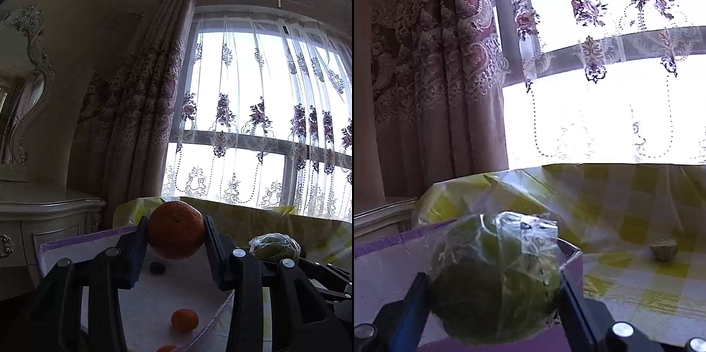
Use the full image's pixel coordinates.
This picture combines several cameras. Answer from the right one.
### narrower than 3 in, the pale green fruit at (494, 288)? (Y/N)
Y.

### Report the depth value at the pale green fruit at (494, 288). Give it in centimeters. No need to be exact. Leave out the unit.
9

